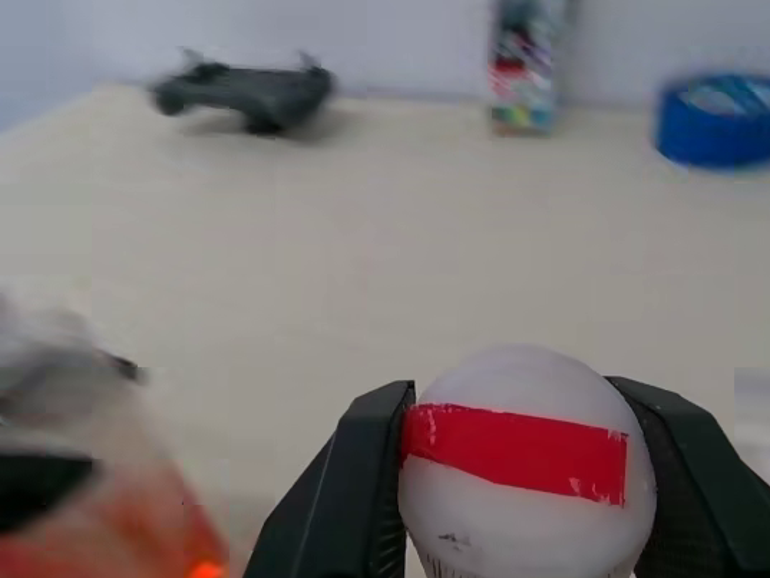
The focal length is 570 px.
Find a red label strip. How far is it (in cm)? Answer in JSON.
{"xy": [547, 455], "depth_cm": 6.9}
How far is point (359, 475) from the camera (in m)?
0.068
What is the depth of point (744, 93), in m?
0.499
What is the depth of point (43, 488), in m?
0.128
